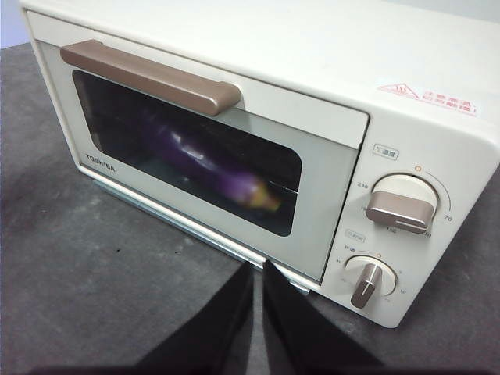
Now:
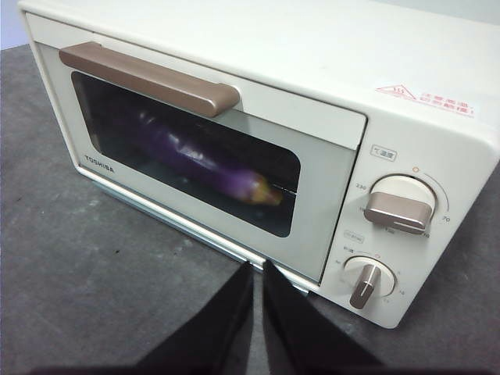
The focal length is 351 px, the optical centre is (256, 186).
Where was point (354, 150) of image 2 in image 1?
[356, 149]
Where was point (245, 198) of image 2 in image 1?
[246, 197]
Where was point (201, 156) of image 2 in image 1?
[202, 156]
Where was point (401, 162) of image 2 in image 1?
[404, 160]
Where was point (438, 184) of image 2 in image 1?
[440, 183]
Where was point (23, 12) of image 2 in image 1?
[24, 10]
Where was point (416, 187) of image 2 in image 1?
[418, 186]
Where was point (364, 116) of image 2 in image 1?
[366, 115]
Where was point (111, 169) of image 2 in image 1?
[112, 168]
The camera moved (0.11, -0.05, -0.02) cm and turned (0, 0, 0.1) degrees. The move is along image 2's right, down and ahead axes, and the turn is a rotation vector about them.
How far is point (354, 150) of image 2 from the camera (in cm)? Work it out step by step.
Match in image 1: (356, 149)
Lens distortion: small
With the camera's turn undone = (356, 149) rotated by (0, 0, -0.1) degrees = (356, 149)
Parallax in x = 356 − 354 = 2 px, too small to triangulate
Estimated depth ≈ 20.4 cm
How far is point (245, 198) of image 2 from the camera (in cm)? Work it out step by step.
Match in image 1: (246, 197)
Lens distortion: small
With the camera's turn undone = (246, 197) rotated by (0, 0, -0.1) degrees = (246, 197)
Parallax in x = 246 − 245 = 1 px, too small to triangulate
Estimated depth ≈ 28.5 cm
